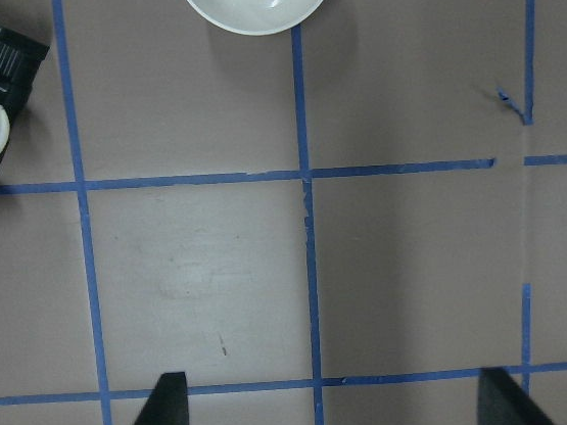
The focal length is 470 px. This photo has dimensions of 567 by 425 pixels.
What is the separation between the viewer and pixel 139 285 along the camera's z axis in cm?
52.3

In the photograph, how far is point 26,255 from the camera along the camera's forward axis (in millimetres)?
517

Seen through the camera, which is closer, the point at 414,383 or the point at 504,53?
the point at 504,53

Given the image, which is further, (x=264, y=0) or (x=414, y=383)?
(x=414, y=383)

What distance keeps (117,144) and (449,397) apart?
1.528ft

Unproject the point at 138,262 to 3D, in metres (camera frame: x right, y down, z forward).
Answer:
(-0.158, 0.054, 0.520)

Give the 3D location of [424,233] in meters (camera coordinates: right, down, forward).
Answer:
(0.155, 0.023, 0.517)

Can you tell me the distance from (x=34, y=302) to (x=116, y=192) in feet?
0.51

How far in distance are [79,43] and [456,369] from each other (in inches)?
21.28

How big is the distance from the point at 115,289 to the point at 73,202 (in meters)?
0.10

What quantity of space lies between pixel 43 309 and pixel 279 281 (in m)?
0.26

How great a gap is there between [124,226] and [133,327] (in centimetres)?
11.4

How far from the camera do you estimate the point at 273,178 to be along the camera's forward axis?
50.8 centimetres

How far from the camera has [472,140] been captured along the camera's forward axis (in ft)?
1.65

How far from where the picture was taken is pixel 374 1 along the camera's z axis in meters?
0.48

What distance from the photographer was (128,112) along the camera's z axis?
1.631ft

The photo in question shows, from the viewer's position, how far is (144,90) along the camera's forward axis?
494mm

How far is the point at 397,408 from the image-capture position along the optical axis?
54.6 cm

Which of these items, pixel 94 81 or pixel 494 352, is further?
pixel 494 352

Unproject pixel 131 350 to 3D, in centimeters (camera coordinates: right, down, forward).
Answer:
(-17.0, 15.5, 53.4)

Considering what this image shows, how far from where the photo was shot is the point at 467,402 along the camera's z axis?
54.5cm
